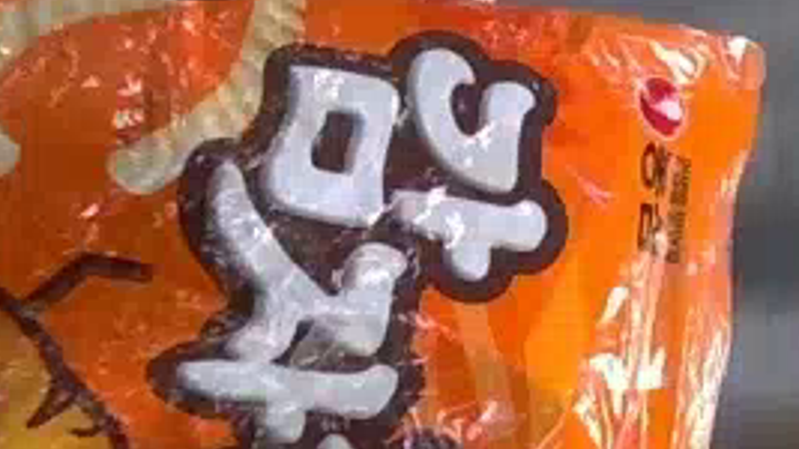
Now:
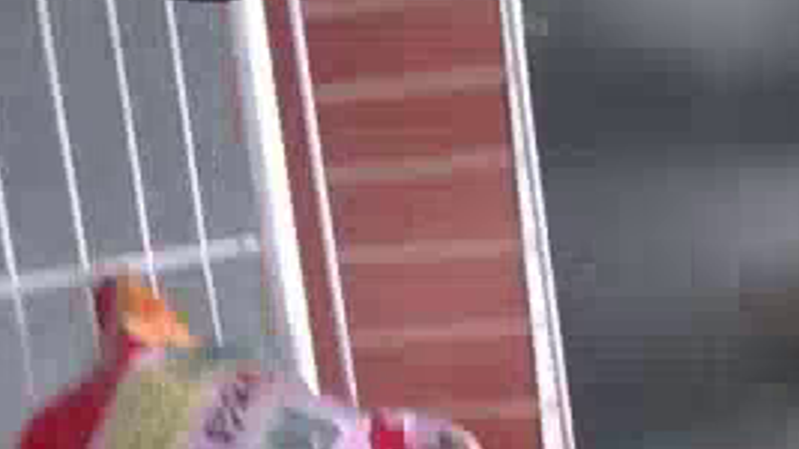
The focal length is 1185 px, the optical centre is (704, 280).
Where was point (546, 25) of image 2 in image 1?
hidden
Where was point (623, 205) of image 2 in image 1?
hidden
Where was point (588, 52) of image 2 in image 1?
hidden
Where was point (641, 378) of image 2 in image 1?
out of view
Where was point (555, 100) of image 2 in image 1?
hidden
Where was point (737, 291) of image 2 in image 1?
hidden
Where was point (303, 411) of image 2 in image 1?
out of view
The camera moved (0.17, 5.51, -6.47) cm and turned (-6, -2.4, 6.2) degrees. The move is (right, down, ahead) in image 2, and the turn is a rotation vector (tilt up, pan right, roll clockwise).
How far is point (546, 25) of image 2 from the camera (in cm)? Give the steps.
Match in image 1: hidden, so can't triangulate
Estimated depth ≈ 270.5 cm
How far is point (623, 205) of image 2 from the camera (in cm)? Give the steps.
Match in image 1: hidden, so can't triangulate
Estimated depth ≈ 309.3 cm
